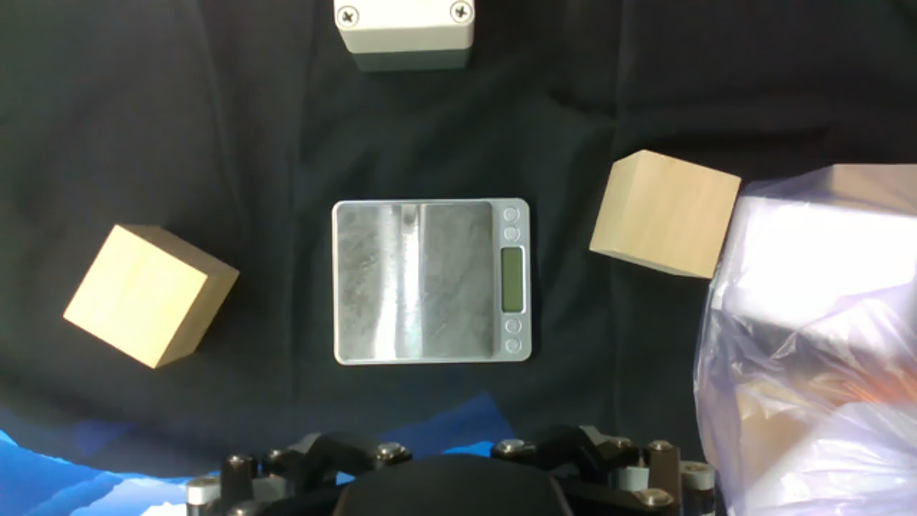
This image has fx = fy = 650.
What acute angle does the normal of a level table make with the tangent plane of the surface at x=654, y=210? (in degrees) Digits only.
87

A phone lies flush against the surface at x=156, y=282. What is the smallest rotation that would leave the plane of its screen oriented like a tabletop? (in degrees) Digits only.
1

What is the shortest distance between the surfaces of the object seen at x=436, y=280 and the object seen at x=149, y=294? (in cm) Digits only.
5.8

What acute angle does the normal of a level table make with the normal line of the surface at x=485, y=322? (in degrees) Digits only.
3

